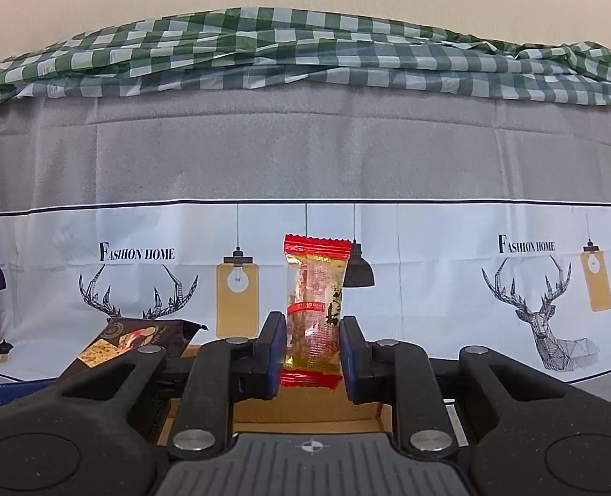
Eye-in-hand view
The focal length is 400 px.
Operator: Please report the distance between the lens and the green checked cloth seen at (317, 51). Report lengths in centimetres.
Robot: The camera sees the green checked cloth seen at (317, 51) at a depth of 53.8 centimetres.
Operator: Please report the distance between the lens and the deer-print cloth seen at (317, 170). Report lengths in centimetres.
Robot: The camera sees the deer-print cloth seen at (317, 170) at a depth of 56.6 centimetres.
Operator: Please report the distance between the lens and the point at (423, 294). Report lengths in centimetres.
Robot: The camera sees the point at (423, 294) at a depth of 57.1 centimetres.
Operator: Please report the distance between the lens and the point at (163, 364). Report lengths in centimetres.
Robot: The camera sees the point at (163, 364) at a depth of 8.9 centimetres.
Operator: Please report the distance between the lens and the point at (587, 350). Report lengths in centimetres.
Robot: The camera sees the point at (587, 350) at a depth of 51.4 centimetres.
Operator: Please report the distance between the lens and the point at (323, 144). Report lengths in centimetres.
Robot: The camera sees the point at (323, 144) at a depth of 56.3 centimetres.
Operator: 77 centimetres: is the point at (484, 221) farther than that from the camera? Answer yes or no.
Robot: No.
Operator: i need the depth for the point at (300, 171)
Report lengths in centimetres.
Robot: The point at (300, 171) sits 56.5 centimetres from the camera.
